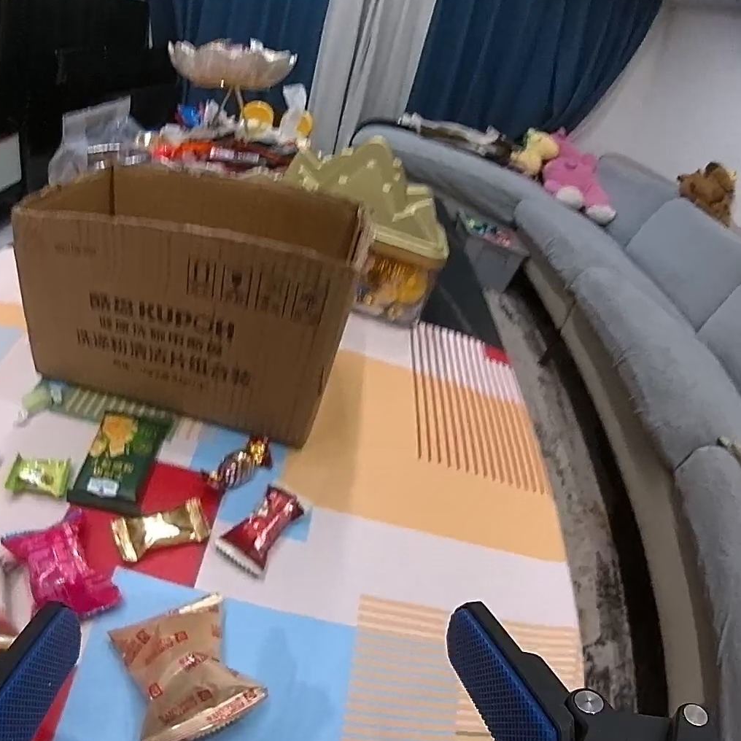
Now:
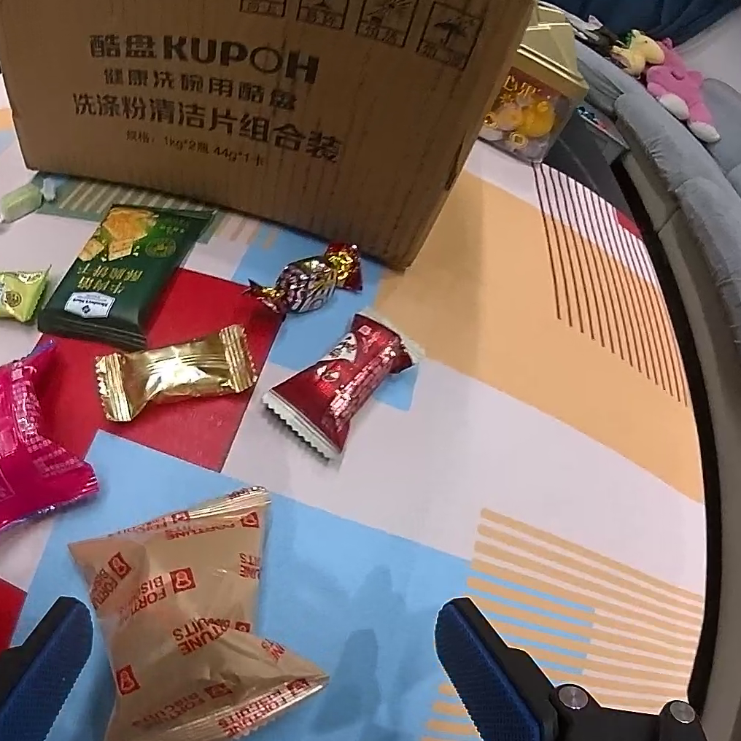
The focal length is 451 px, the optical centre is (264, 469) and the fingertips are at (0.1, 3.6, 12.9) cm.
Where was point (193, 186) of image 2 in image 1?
[158, 398]
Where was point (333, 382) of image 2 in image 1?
[255, 530]
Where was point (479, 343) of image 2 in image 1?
[354, 490]
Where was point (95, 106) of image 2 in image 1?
[91, 340]
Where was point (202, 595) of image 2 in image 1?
[192, 644]
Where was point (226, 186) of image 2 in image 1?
[180, 399]
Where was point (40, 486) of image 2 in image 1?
[89, 598]
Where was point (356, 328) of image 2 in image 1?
[267, 494]
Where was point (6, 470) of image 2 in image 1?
[69, 588]
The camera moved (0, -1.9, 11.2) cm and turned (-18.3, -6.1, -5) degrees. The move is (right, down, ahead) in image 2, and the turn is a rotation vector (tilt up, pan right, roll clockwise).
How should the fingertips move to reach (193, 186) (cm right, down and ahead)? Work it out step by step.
Match in image 1: (158, 398)
Lens distortion: too large to triangulate
Depth by eye: about 19.0 cm
Right of the camera: about -3.5 cm
Down from the camera: about -14.1 cm
Offset = (right, down, depth) - fingertips = (-3.5, -14.1, 19.0) - (0.1, 3.6, 12.9) = (-3.6, -17.7, 6.1) cm
If I closed now, would that point be between the fingertips? no
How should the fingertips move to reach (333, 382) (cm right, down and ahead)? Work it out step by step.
Match in image 1: (255, 530)
Lens distortion: small
Without the rotation = (255, 530) rotated by (18.3, 6.1, 5) degrees = (305, 386)
Disparity in x = 305 - 333 = -28 px
Pixels from centre = 305 - 264 = 41 px
Depth = (focal length * move right - pixels from centre * move ahead) / disparity = (451 * 0 - 41 * 11.2) / (-28) = (0 - 459.2) / (-28) = -459.2 / (-28) = 16.4 cm
Right of the camera: about 2.6 cm
Down from the camera: about -3.3 cm
Offset = (right, down, depth) - fingertips = (2.6, -3.3, 16.4) - (0.1, 3.6, 12.9) = (2.5, -6.9, 3.5) cm
If I closed now, would that point be between the fingertips? no
